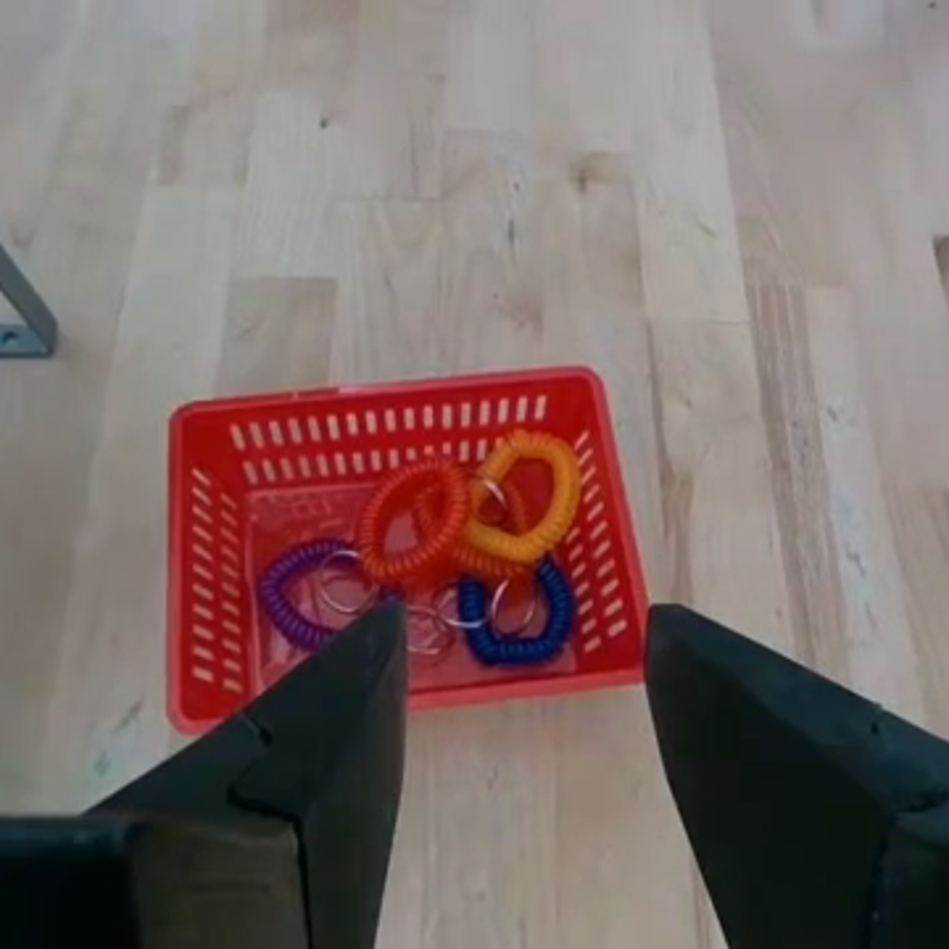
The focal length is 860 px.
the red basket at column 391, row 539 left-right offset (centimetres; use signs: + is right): -3.5
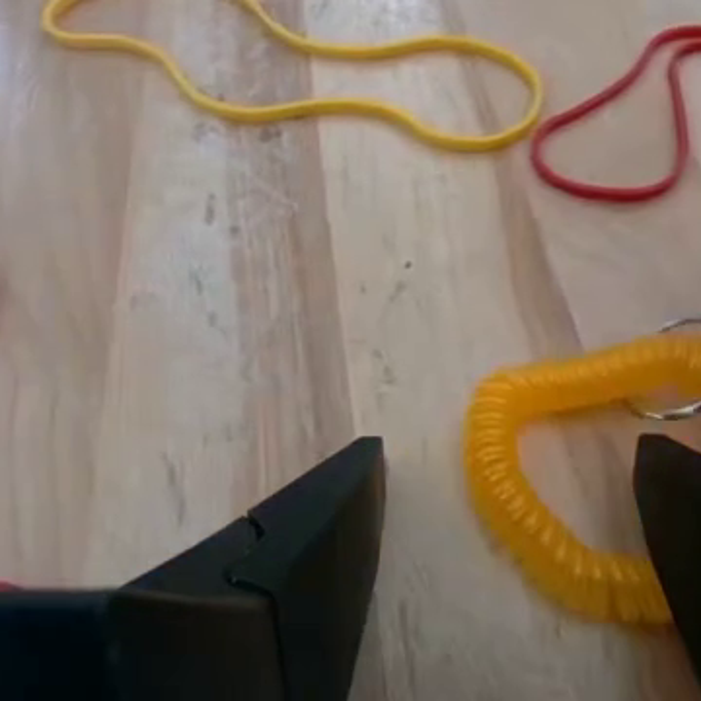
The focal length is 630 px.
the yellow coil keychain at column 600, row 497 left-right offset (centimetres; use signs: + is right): +1.5
